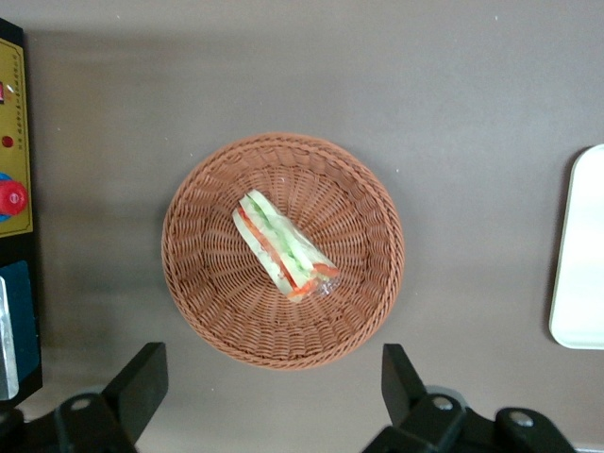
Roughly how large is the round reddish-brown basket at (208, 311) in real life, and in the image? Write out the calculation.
Physical size ≈ 29.4 cm
Opposite edges: (161, 251), (404, 251)
Size in the image = 404 − 161 = 243 px
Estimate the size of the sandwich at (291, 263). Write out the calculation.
Physical size ≈ 16.0 cm
Opposite edges: (237, 209), (324, 295)
Size in the image = √((324 − 237)² + (295 − 209)²) = 122 px
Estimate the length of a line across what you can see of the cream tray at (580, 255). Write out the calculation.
Physical size ≈ 24.9 cm
Opposite edges: (576, 159), (576, 348)
Size in the image = 348 − 159 = 189 px
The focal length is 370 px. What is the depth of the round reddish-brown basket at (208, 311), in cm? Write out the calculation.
Depth = focal length × physical size ÷ size in the image = 370 × 29.4 ÷ 243 = 44.8 cm
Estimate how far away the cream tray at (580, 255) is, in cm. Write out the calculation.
Depth = focal length × physical size ÷ size in the image = 370 × 24.9 ÷ 189 = 48.7 cm
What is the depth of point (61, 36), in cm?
46.0
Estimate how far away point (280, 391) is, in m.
0.53
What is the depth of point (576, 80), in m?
0.43
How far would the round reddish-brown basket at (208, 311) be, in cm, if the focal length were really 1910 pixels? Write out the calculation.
Depth = focal length × physical size ÷ size in the image = 1910 × 29.4 ÷ 243 = 231.1 cm
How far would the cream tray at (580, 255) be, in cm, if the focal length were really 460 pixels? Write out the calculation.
Depth = focal length × physical size ÷ size in the image = 460 × 24.9 ÷ 189 = 60.6 cm
